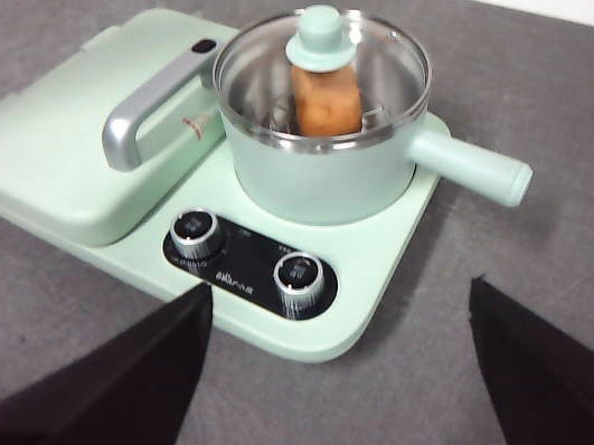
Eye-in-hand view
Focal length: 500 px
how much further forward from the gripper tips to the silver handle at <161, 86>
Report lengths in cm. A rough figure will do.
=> The silver handle at <161, 86> is 28 cm ahead.
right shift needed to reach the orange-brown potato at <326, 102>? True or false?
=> false
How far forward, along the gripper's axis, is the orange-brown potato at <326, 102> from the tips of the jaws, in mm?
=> Around 249 mm forward.
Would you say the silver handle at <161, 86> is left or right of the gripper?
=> Looks like left.
